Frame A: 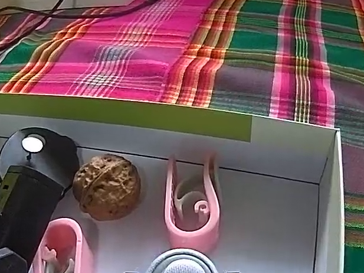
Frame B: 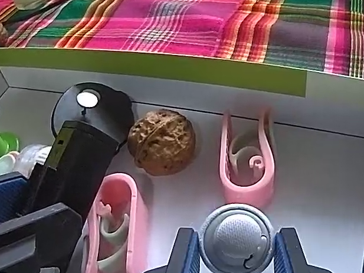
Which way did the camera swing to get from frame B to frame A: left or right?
right

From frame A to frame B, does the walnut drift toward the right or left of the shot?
right

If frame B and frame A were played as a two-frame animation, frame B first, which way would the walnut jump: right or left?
left

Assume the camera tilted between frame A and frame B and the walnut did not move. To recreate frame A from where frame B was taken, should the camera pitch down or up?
up

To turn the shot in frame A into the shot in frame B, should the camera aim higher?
no

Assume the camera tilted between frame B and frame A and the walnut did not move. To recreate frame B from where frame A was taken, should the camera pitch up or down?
down

